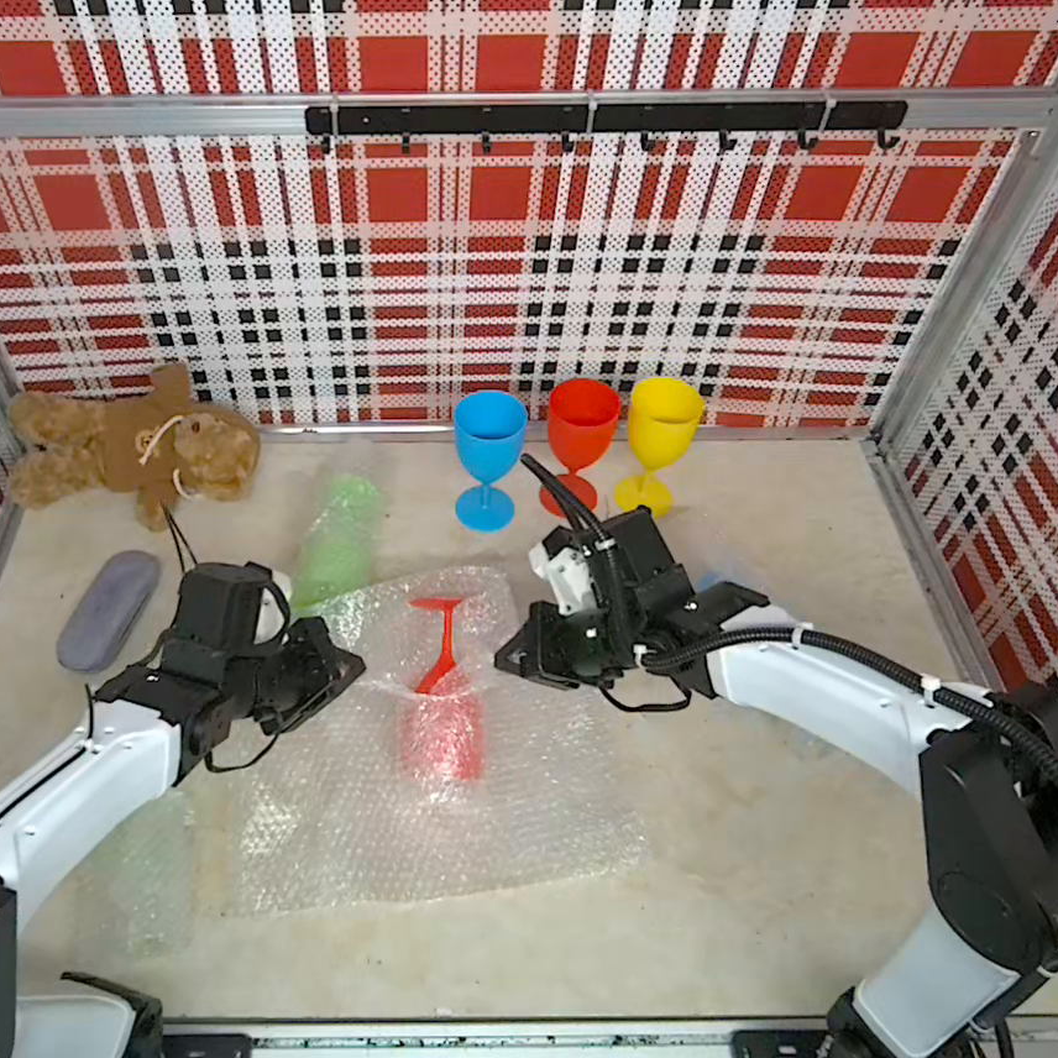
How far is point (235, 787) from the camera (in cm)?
86.6
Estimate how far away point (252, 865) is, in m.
0.835
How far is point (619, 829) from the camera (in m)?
0.847
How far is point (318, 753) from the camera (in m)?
0.894
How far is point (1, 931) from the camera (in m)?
0.428
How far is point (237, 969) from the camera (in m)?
0.813
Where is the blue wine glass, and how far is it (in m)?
(485, 508), 1.146 m
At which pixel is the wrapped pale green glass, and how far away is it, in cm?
(150, 868), 78.7 cm
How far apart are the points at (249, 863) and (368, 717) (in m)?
0.182
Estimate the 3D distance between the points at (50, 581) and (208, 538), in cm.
19.1
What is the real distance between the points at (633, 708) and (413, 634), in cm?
23.4
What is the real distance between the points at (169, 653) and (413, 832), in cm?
33.0
